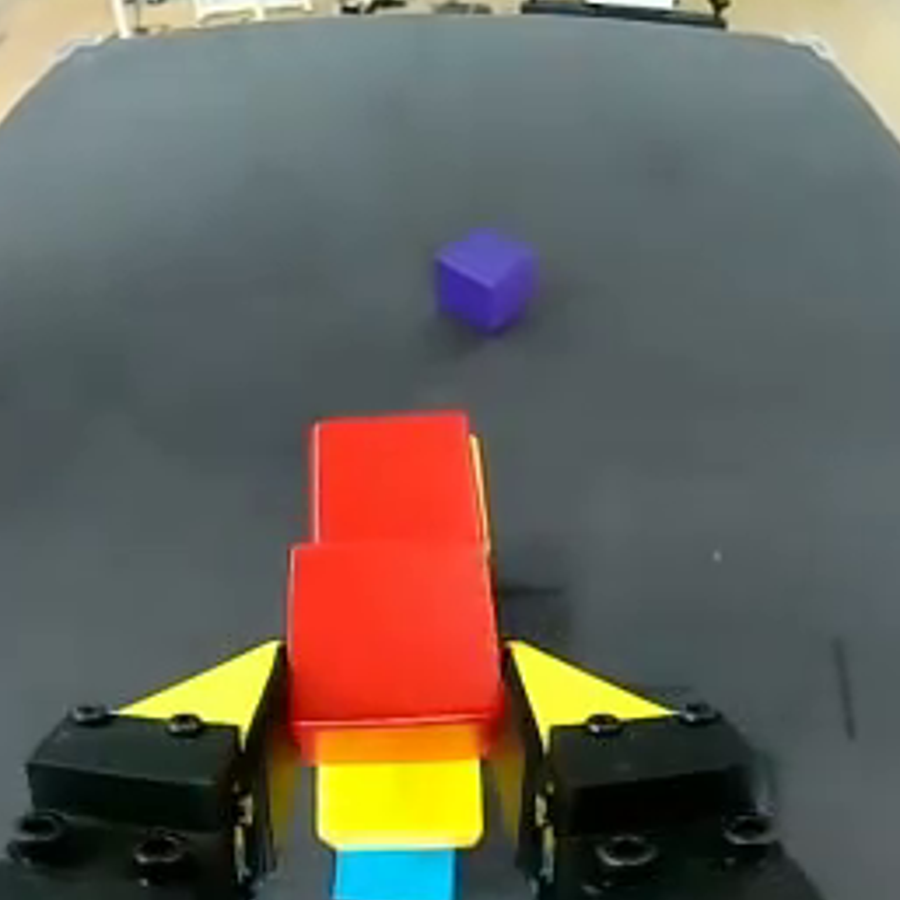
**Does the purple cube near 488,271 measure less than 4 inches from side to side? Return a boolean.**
true

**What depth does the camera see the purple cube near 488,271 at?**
11.9 inches

